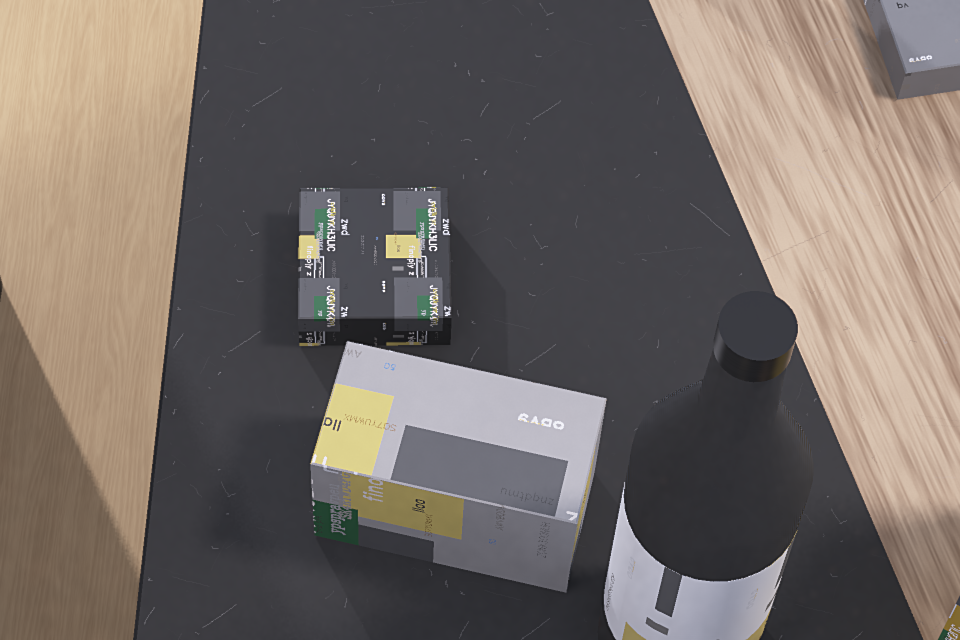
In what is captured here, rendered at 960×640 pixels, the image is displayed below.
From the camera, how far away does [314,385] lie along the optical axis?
49.66 inches

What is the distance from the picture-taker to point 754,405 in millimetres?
964

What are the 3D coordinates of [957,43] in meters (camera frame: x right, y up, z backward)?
(0.256, 0.148, -1.347)

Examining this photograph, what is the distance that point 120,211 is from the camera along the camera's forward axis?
79.55 inches

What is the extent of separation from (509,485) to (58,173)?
3.201 ft

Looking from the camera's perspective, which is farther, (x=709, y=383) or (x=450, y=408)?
(x=450, y=408)

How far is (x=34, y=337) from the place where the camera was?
1961mm

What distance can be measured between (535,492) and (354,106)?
0.958 ft

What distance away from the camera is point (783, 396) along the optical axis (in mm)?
1267

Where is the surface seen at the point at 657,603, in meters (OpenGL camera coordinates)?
(0.077, -0.123, -1.088)

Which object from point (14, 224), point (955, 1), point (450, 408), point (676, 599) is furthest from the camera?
point (14, 224)

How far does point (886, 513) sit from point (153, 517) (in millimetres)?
360

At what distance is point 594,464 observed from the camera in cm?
121.2

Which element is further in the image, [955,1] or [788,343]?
[955,1]

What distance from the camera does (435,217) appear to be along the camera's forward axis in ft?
4.20

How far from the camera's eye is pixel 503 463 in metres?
1.16

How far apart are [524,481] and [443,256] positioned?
16.3 centimetres
